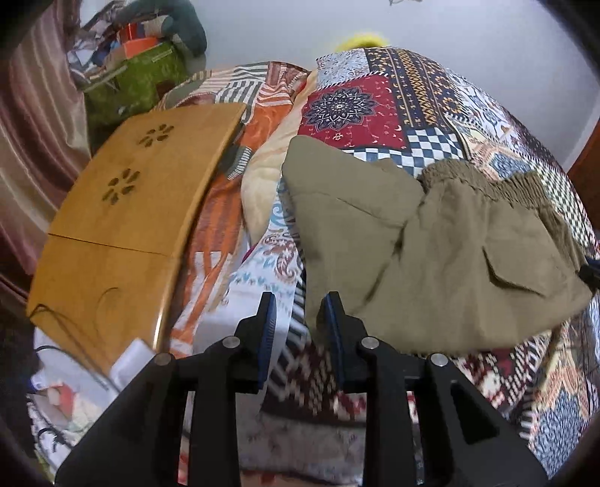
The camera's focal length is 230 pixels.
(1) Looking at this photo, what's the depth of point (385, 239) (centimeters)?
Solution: 13.9 centimeters
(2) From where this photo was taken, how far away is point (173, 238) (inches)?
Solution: 9.5 inches
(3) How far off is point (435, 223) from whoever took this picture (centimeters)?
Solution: 15.1 centimeters
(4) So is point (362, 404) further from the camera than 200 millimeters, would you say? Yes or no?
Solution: no
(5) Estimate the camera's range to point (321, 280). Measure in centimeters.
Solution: 12.4 centimeters
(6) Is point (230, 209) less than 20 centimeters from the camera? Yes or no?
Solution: no
